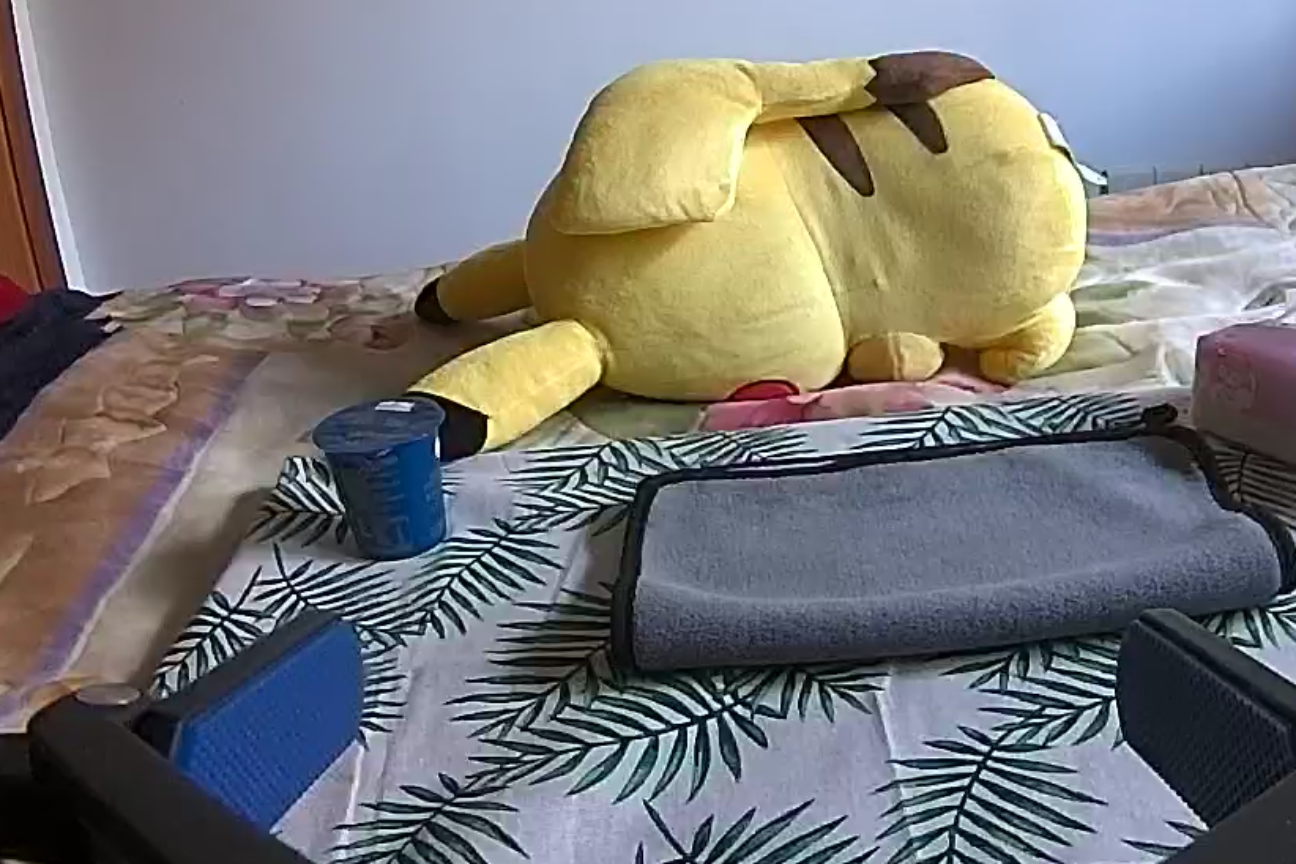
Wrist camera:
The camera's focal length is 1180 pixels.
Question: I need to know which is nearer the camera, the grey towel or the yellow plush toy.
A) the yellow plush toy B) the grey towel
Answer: B)

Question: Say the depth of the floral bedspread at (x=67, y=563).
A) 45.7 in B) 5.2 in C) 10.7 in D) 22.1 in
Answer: D)

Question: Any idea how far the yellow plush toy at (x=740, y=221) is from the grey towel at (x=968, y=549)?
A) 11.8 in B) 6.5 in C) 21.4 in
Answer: A)

